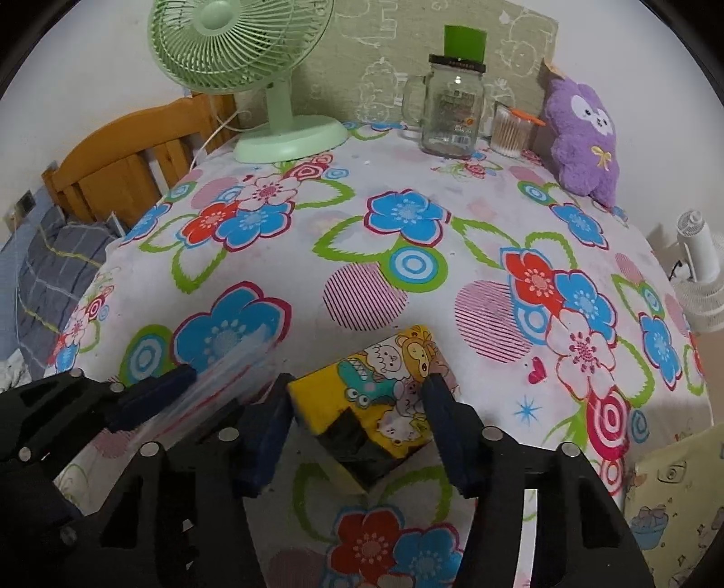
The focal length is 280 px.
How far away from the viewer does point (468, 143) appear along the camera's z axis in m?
0.287

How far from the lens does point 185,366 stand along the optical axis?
12.6 centimetres

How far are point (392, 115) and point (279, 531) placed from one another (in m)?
0.536

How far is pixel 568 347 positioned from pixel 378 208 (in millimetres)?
191

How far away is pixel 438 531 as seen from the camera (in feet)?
0.315

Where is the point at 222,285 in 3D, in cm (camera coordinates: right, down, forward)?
(-10.0, -1.8, 18.6)

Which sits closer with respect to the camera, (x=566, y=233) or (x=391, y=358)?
(x=391, y=358)

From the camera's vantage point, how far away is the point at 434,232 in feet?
0.705

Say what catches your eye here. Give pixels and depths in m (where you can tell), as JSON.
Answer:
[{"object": "yellow cartoon tissue pack", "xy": [385, 403], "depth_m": 0.107}, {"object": "flowered tablecloth", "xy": [385, 253], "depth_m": 0.200}, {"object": "glass jar", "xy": [453, 113]}, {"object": "green fan", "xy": [254, 68]}]

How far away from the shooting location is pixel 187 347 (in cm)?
15.5

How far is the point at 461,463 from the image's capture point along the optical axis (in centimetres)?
6.9

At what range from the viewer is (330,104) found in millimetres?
386

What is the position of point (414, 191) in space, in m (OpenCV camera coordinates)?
(0.054, -0.117, 0.254)

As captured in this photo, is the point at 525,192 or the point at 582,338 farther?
the point at 525,192

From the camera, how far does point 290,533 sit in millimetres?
96

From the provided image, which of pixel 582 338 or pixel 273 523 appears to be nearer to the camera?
pixel 273 523

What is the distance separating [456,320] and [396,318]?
38mm

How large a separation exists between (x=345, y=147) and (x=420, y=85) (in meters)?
0.149
